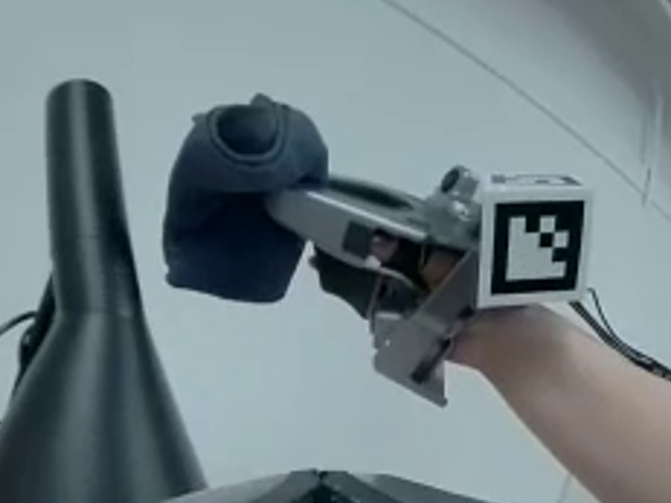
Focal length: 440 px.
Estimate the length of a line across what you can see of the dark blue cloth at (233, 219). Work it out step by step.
Physical size: about 13.0 cm
Endpoints: (209, 291), (275, 102)
Apparent size = sqrt((275 - 209)^2 + (291 - 102)^2) = 200 px
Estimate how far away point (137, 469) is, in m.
0.179
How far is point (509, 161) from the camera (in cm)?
145.8
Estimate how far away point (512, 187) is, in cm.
21.8
